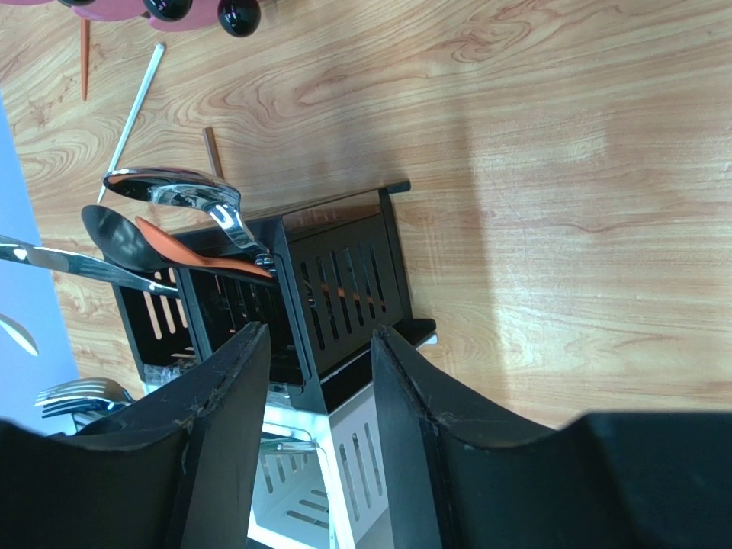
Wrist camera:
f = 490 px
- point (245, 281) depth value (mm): 295
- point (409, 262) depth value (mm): 359
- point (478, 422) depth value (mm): 75
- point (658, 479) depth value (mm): 33
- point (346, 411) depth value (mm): 294
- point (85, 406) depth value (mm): 336
